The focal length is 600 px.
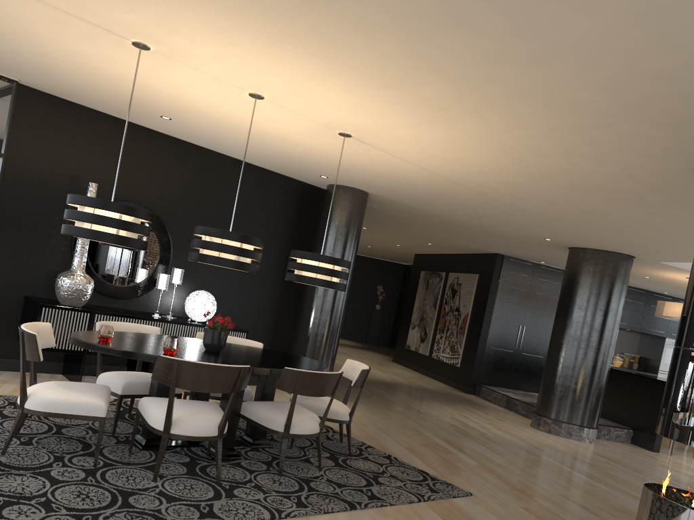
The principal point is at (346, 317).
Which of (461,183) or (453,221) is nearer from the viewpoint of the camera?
(461,183)

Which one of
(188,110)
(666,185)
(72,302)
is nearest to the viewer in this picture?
(666,185)

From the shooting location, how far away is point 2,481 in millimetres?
3283

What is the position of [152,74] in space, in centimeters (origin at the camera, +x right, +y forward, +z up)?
(-146, 450, 183)

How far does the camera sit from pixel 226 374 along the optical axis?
3816 millimetres

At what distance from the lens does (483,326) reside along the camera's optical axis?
37.3ft

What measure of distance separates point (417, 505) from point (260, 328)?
3.97 meters

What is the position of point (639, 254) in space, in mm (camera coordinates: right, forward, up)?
(4048, 8281, 864)

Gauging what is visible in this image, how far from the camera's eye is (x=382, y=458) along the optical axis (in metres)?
5.38

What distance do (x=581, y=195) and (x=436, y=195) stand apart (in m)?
1.81

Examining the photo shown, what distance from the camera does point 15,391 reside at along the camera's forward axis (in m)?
5.21

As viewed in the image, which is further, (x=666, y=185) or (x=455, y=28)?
(x=666, y=185)

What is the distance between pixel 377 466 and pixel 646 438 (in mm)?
5857

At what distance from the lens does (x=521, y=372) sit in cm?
1170

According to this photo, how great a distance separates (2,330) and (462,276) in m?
8.73

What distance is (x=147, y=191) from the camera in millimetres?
6519

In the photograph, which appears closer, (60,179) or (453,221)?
(60,179)

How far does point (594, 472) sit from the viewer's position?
21.9 ft

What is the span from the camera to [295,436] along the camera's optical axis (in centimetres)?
438

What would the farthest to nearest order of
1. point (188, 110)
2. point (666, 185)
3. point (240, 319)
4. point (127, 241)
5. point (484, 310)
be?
point (484, 310) → point (240, 319) → point (188, 110) → point (666, 185) → point (127, 241)

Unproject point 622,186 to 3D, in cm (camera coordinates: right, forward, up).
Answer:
(230, 500, 109)

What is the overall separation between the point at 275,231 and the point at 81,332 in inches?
149

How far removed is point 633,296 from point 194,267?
9.39 meters
